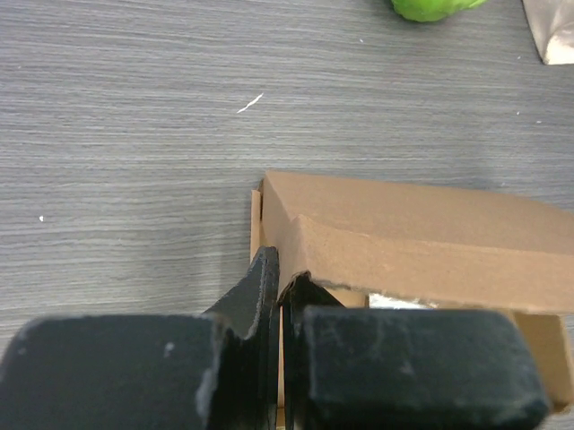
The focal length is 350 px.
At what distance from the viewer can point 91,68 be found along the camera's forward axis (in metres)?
0.244

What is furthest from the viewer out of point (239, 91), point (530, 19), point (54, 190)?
point (530, 19)

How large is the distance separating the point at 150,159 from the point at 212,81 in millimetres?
74

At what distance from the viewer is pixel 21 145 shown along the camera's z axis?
0.225 m

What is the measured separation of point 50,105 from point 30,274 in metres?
0.112

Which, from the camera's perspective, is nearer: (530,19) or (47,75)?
(47,75)

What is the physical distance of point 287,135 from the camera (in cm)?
26.2

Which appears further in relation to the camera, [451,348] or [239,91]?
[239,91]

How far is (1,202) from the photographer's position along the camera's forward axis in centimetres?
21.6

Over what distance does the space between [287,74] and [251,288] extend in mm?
217

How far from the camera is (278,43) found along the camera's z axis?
0.276 metres

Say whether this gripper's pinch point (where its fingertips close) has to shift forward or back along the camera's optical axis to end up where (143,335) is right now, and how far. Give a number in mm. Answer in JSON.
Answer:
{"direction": "back", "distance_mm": 116}

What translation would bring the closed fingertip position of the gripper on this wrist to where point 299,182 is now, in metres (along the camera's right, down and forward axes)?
(0.010, -0.039, 0.061)

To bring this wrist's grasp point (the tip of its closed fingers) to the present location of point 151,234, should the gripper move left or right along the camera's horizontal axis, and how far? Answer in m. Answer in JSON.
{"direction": "left", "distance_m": 0.086}

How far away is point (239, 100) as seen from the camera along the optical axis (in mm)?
260

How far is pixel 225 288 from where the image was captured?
0.759 ft

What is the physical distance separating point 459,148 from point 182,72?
22.6 cm

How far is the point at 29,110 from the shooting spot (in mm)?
231

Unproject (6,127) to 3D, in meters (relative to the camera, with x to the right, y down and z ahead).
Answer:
(-0.182, -0.058, 0.226)

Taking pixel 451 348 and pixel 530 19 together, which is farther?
pixel 530 19

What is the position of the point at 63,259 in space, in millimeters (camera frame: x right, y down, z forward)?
(-139, 26, 216)

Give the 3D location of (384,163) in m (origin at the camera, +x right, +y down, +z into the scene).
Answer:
(0.075, -0.041, 0.272)

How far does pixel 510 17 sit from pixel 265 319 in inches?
15.40

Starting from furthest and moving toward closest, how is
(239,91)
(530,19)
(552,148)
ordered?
(530,19)
(552,148)
(239,91)

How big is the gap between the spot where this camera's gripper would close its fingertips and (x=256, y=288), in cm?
5.0

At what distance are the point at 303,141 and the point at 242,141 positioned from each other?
0.149 ft

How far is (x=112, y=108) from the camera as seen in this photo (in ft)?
0.791
